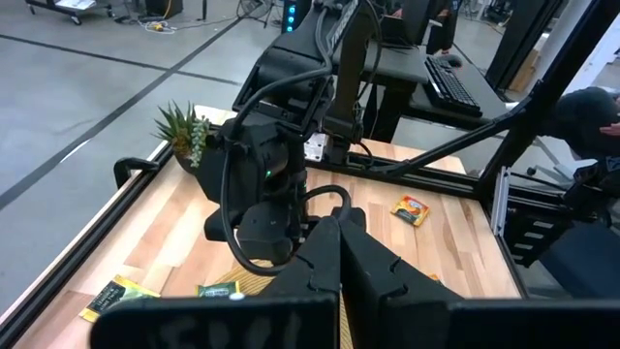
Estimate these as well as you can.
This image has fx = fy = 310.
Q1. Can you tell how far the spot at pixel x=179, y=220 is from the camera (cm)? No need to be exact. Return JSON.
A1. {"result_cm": 56}

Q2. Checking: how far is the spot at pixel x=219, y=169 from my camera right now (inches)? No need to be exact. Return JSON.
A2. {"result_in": 10}

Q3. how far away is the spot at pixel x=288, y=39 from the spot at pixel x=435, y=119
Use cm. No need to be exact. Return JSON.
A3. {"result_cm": 80}

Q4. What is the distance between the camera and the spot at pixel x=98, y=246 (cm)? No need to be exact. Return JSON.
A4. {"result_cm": 49}

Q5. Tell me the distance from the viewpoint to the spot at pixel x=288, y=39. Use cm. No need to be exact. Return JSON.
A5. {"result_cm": 32}

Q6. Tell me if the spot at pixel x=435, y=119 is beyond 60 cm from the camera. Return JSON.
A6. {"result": true}

